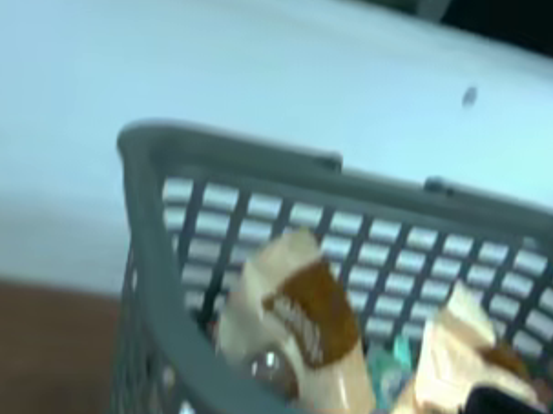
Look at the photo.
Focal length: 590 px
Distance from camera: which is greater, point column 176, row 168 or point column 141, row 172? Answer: point column 176, row 168
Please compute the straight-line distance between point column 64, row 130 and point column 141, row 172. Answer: approximately 31.4 cm
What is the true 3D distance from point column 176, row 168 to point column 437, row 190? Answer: approximately 22.4 cm
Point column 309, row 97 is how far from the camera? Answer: approximately 66.0 cm
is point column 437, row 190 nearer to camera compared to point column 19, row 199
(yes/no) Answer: yes
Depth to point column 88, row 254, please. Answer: approximately 66.1 cm
